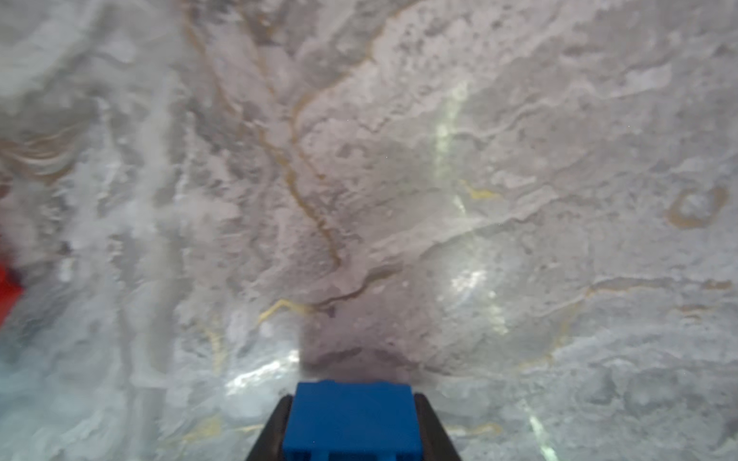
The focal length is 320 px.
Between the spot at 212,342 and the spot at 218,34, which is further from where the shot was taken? The spot at 212,342.
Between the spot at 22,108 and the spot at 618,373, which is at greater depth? It would be the spot at 618,373.
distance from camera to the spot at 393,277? That's 9.6 centimetres.
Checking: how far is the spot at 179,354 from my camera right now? It's 10.2 centimetres away.
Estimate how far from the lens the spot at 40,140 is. 8.3 centimetres or so.
